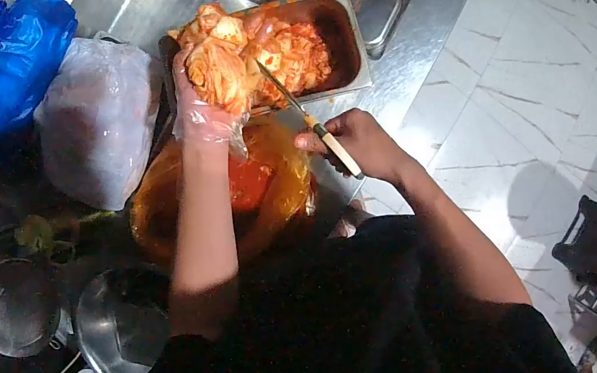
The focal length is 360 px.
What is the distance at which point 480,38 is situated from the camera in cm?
135.2

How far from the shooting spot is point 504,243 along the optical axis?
1.472m

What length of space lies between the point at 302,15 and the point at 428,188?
0.349 metres

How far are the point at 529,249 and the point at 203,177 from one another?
5.504 ft

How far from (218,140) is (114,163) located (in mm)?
260

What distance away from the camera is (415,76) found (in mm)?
644

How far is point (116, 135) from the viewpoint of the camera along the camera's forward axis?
53.9cm

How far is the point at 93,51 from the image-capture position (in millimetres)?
481

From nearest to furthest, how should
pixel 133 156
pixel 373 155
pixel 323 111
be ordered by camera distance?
pixel 373 155
pixel 133 156
pixel 323 111

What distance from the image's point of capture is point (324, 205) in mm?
676

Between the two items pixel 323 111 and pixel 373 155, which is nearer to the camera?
pixel 373 155

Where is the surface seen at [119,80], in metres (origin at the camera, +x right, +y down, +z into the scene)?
(-0.293, -0.170, 0.509)

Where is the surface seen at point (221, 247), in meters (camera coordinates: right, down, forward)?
(-0.092, 0.075, 0.417)

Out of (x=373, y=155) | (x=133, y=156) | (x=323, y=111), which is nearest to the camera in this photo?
(x=373, y=155)

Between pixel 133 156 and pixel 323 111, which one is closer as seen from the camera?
pixel 133 156

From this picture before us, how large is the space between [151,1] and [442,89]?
1193mm

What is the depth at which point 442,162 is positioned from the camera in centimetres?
143.3

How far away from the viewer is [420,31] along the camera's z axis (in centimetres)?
62.3

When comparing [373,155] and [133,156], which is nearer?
[373,155]

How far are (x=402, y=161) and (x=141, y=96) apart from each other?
44.0 centimetres

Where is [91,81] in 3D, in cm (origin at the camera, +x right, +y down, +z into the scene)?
(-31.6, -15.8, 45.9)

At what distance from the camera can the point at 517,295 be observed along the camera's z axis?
33.6 cm

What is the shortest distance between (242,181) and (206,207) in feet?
0.812
